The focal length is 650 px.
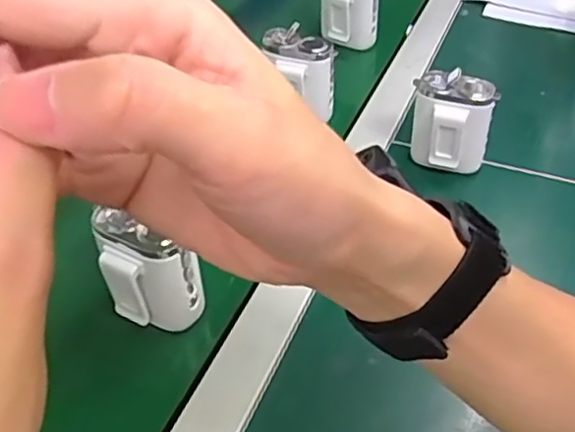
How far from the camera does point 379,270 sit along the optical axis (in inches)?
8.50

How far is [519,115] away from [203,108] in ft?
1.852

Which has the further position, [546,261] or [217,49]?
[546,261]

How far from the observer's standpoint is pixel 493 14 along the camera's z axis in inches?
32.66

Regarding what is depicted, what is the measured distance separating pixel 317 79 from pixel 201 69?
17.69 inches

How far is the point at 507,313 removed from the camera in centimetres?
25.2

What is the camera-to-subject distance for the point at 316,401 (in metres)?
0.404

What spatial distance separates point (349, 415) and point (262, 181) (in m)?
0.274

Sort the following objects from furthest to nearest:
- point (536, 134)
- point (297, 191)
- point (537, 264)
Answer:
point (536, 134) → point (537, 264) → point (297, 191)

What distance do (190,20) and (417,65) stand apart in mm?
573

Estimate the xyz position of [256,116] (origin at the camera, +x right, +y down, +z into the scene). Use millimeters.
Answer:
(-7, -24, 162)

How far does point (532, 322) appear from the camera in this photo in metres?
0.262

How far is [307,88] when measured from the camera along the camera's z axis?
2.014 feet

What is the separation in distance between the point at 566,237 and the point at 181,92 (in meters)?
0.464

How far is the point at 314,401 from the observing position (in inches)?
15.90

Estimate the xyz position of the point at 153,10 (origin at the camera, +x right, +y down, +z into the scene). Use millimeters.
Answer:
(-33, -53, 173)

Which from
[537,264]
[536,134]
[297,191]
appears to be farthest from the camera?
[536,134]

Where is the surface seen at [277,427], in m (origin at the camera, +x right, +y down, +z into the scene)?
(-0.005, 0.127, 0.397)

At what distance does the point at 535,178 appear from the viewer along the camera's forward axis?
57.8 centimetres

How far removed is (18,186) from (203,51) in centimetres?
5.7

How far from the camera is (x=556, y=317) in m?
0.272

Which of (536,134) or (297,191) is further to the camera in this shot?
(536,134)
